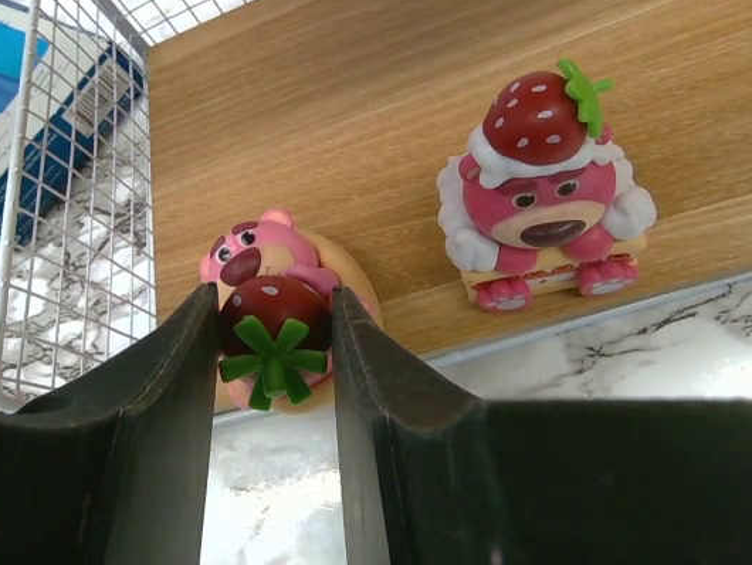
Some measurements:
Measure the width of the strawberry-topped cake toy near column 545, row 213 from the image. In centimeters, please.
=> The real-world width of the strawberry-topped cake toy near column 545, row 213 is close to 5.0 centimeters.
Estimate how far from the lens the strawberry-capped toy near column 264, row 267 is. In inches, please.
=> The camera sees the strawberry-capped toy near column 264, row 267 at a depth of 6.2 inches.
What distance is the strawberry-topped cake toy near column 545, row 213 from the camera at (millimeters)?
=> The range from the camera to the strawberry-topped cake toy near column 545, row 213 is 132 millimeters.
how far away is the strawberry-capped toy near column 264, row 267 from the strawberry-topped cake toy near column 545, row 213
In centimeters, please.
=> The straight-line distance between the strawberry-topped cake toy near column 545, row 213 and the strawberry-capped toy near column 264, row 267 is 7.5 centimeters.
